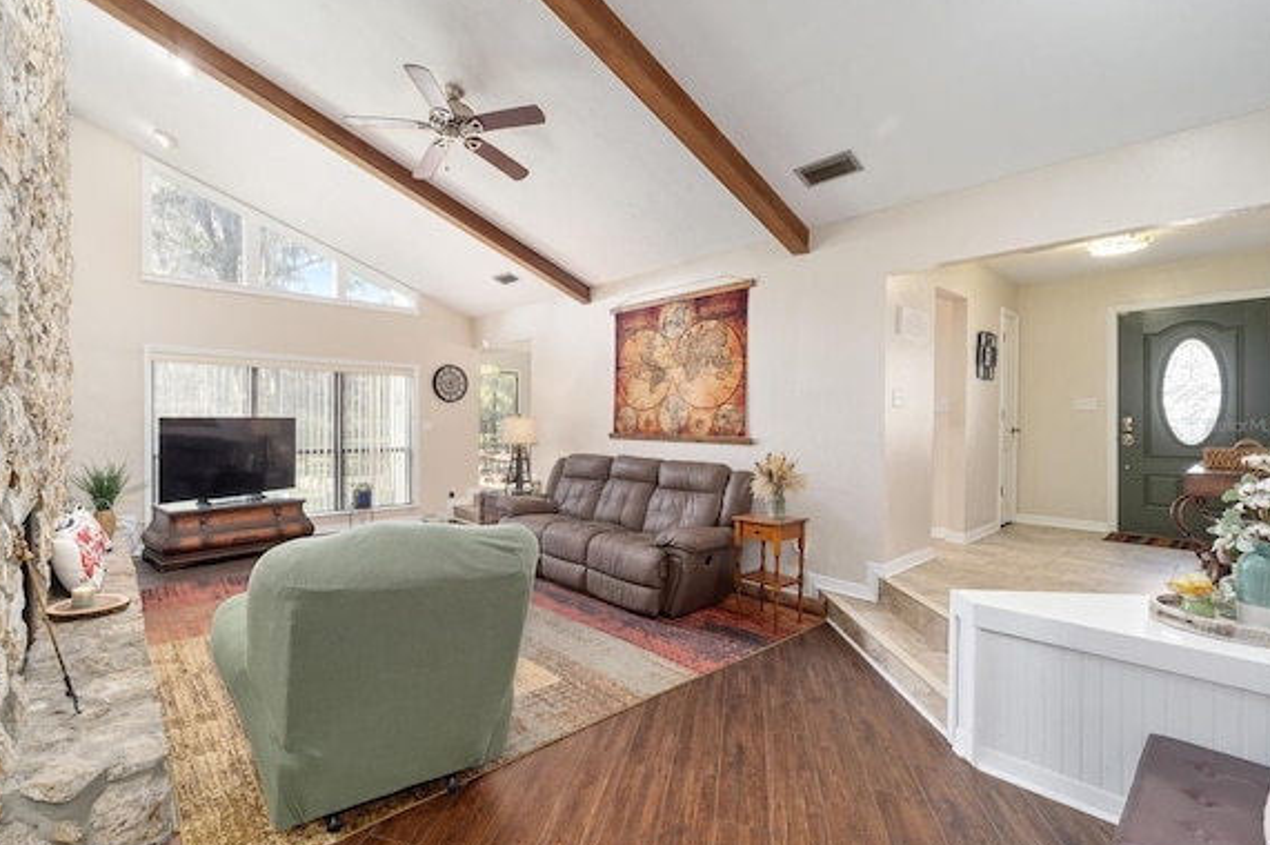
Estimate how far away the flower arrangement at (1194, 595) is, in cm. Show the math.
Opposite edges: (1167, 585), (1215, 585)
Physical size ≈ 17.2 cm
Size in the image = 1215 - 1167 = 48 px
Focal length ≈ 590 px
Depth = focal length · physical size / size in the image = 590 · 17.2 / 48 = 211.4 cm
